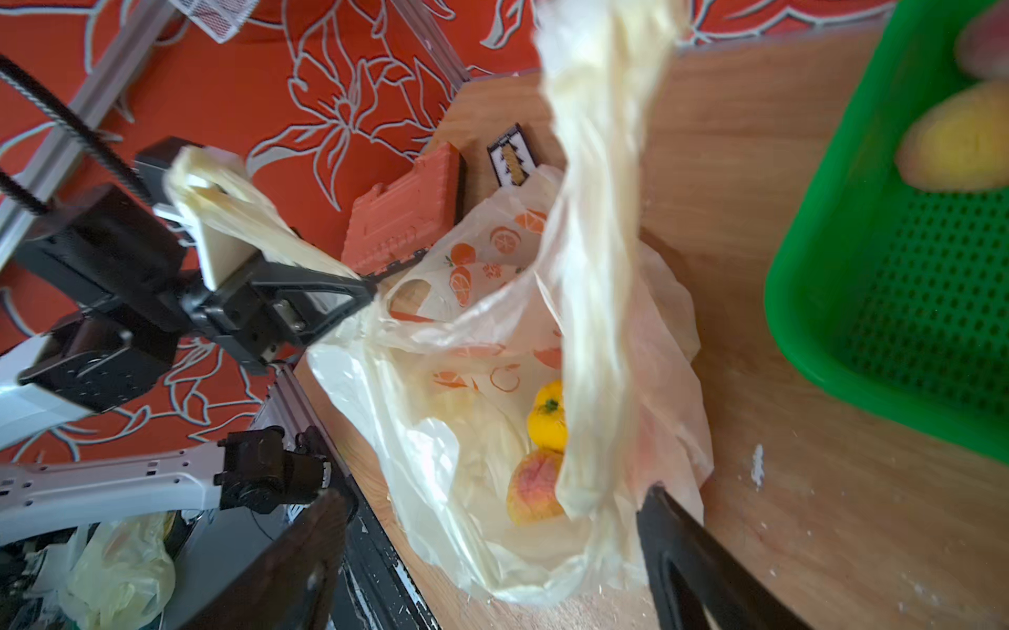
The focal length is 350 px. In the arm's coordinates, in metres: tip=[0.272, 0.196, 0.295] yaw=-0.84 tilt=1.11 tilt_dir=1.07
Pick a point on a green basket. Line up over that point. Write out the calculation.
Green basket: at (888, 294)
Spot straight below the gripper: (678, 530)
Gap right in the picture ≈ 0.183 m
Gap up in the picture ≈ 0.142 m
Picture right, in the arm's axes = (cos(yaw), sin(yaw)) = (cos(-0.84), sin(-0.84)) = (0.667, -0.745)
Picture up, in the arm's axes = (-sin(yaw), cos(yaw)) = (0.745, 0.667)
Move = gap right × picture right + gap up × picture up = 0.183 × (0.667, -0.745) + 0.142 × (0.745, 0.667) = (0.228, -0.042) m
Goal = tip + move = (0.272, 0.196) + (0.228, -0.042) = (0.500, 0.154) m
Distance to move = √(0.228² + (-0.042)²) = 0.232 m
Lined up to begin with (within 0.02 m)? 0.232 ≥ 0.02, so no
